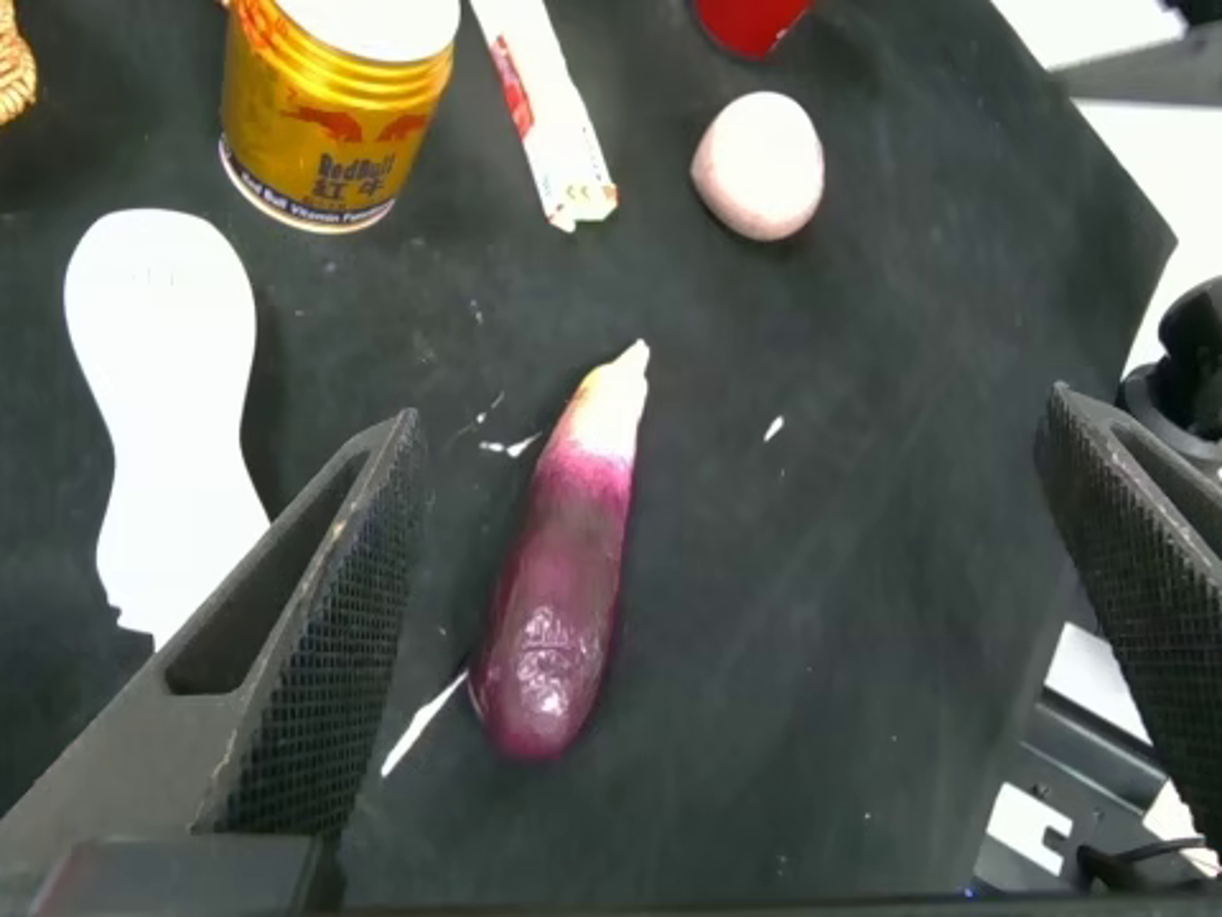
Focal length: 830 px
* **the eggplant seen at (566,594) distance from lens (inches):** 10
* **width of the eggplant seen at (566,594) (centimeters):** 3
